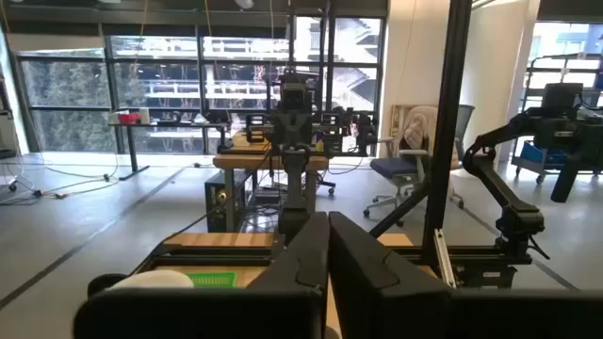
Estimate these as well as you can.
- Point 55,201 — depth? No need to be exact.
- 132 inches.
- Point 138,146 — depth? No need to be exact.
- 174 inches.
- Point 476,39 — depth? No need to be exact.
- 153 inches.
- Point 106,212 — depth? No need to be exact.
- 122 inches.
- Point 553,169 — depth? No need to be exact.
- 158 inches.
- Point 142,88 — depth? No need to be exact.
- 164 inches.
